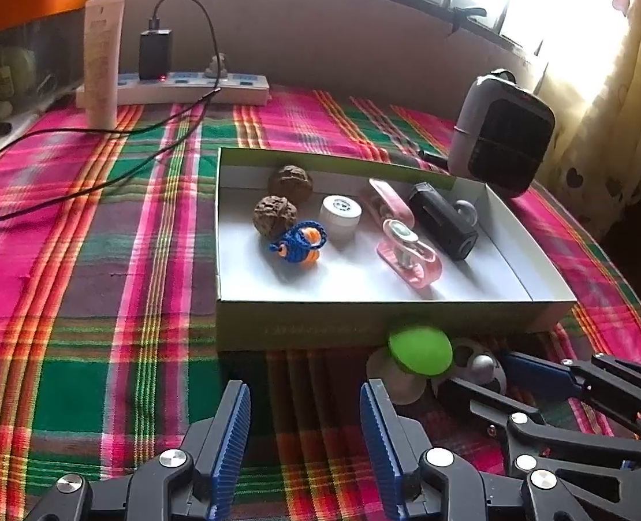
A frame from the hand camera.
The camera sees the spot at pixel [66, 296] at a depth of 16.0 centimeters.
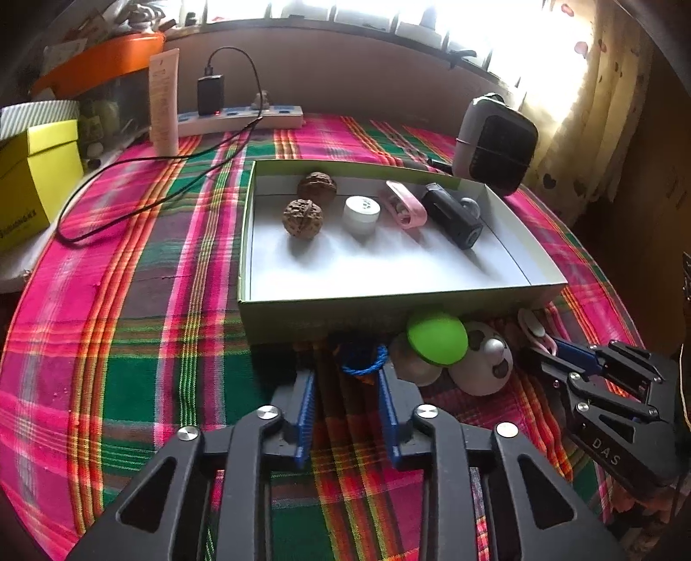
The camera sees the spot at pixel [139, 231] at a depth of 16.8 centimeters.
